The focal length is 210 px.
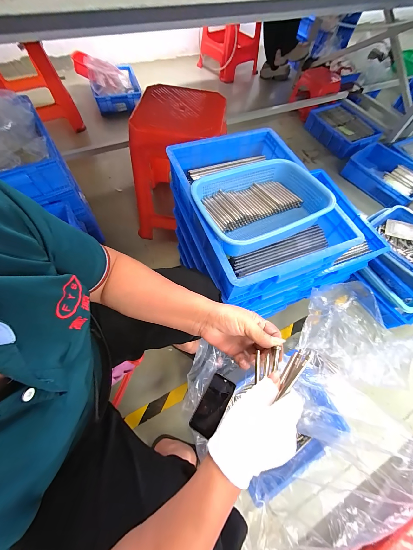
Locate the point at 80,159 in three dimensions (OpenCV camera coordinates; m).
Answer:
(-0.686, -0.629, 1.156)

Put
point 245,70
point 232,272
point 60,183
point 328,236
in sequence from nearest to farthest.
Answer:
point 232,272, point 328,236, point 60,183, point 245,70

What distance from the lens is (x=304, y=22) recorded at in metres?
1.699

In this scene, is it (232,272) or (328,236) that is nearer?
(232,272)

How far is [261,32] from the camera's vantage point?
1.586 metres

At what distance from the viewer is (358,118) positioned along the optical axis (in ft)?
4.838

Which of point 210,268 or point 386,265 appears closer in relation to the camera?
point 210,268

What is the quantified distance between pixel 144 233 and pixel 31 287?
82.9cm

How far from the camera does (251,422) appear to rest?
252mm

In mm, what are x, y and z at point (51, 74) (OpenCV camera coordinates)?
(-725, -939, 999)

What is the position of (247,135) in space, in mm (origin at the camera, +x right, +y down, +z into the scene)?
(109, -375, 570)

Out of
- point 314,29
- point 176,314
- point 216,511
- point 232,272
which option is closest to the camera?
point 216,511

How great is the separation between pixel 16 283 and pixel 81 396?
0.552 feet

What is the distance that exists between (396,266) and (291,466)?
70.6 cm

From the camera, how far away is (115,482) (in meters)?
0.333

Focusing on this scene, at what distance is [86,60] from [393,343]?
1.993 meters

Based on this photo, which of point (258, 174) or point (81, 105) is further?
point (81, 105)

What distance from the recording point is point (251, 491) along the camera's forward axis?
545mm

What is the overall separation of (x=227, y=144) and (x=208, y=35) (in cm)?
156.5

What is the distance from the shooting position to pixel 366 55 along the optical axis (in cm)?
168.2

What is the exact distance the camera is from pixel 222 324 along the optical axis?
309 millimetres

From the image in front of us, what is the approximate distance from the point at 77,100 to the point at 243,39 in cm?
130.0

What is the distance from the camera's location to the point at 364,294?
35.34 inches
